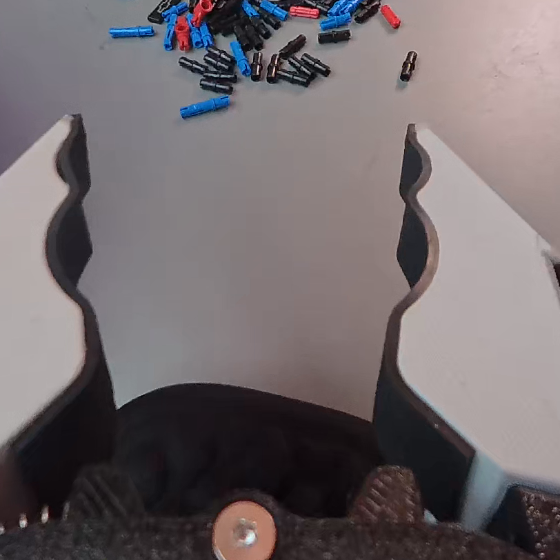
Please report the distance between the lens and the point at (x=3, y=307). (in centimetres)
8
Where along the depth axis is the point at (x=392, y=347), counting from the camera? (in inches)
3
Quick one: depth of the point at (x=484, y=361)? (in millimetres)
78
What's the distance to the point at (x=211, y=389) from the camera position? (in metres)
0.19
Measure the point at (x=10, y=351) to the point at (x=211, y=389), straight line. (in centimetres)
12
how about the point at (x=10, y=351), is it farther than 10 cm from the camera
No.
